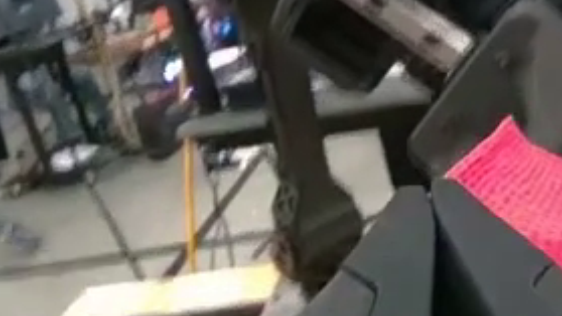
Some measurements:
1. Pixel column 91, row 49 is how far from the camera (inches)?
167.8in, roughly.
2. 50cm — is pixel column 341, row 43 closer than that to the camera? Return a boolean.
True
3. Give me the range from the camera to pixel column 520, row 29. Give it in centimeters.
It's 16.2cm away.
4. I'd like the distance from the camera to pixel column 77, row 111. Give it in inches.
Somewhere near 172.5in.
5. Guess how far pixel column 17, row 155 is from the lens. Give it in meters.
Estimated at 4.414m.
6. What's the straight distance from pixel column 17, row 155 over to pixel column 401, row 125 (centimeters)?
approx 388.0cm
